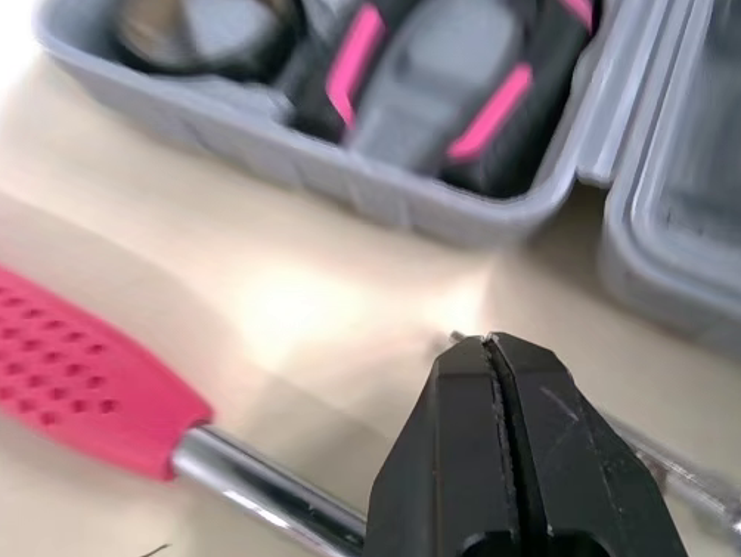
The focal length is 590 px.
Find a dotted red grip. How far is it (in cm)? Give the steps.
Pixel: (56, 368)
Opposite edges: (33, 427), (94, 317)
Span in pixels = √((94 - 33)² + (427 - 317)²) = 126 px
Actual span ≈ 2.1 cm
Depth = focal length × actual span / span in pixels = 590 × 2.1 / 126 = 9.8 cm
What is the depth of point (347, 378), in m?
0.11
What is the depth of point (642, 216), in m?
0.10
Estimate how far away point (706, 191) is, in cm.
11.8
